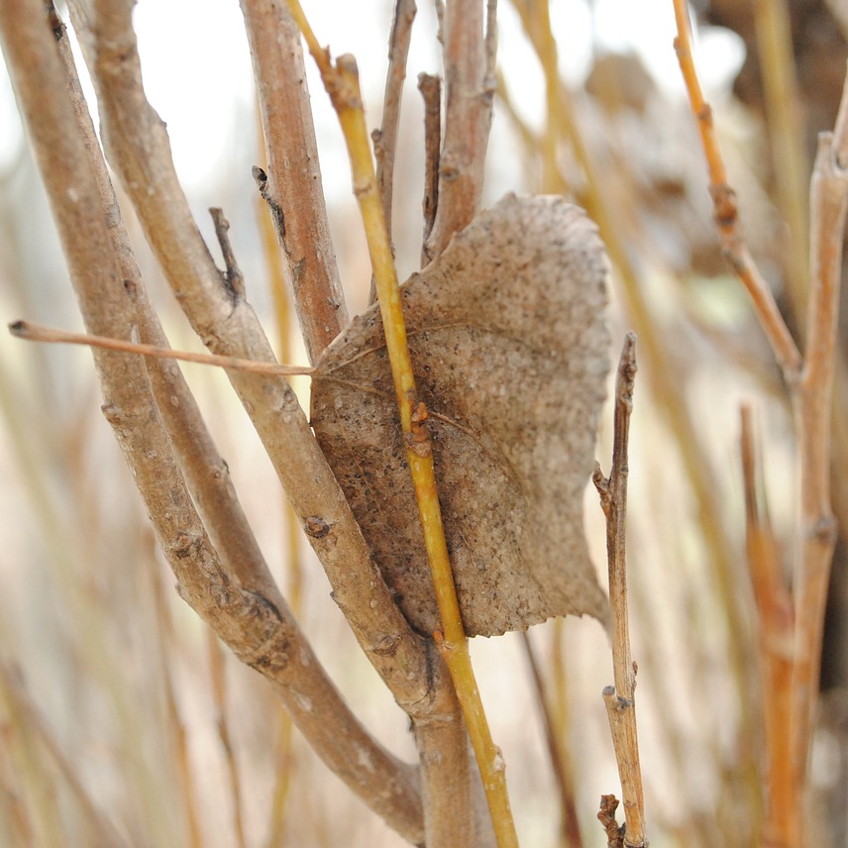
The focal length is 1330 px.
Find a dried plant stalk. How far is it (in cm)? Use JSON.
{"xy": [619, 603], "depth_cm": 20.3}
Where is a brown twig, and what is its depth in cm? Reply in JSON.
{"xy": [769, 645], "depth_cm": 29.7}
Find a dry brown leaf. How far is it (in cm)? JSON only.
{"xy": [485, 418], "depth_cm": 19.7}
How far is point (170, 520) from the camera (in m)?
0.19
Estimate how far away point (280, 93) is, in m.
0.21
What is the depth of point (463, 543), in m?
0.20
